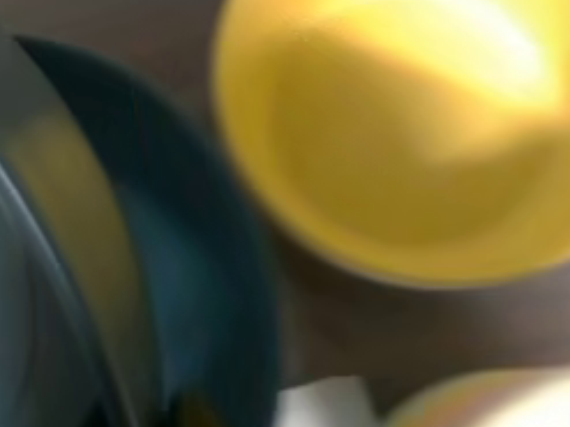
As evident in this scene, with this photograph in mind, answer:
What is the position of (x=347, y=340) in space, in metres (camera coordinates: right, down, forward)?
(0.019, 0.043, 0.266)

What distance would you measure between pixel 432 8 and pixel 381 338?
110 millimetres

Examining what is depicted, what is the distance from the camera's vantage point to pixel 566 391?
0.368ft

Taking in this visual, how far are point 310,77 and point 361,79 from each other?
0.053 ft

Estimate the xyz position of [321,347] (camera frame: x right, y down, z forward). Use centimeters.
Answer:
(1.1, 4.5, 26.5)

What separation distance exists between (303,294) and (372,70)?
0.261 feet

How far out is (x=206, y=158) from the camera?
19.0cm

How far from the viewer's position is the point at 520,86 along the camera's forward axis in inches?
9.53

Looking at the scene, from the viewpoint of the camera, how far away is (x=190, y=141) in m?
0.189

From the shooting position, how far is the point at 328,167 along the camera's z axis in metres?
0.246

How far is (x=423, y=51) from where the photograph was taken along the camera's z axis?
24.8 centimetres

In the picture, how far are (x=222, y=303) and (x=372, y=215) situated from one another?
64 millimetres

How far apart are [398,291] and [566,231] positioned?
0.071 meters

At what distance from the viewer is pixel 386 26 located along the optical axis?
0.248m

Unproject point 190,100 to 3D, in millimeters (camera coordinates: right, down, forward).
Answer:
(-36, -43, 281)

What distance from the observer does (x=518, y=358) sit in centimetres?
26.7

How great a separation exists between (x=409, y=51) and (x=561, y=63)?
0.142 feet

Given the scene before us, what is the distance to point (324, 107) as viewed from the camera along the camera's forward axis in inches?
9.81
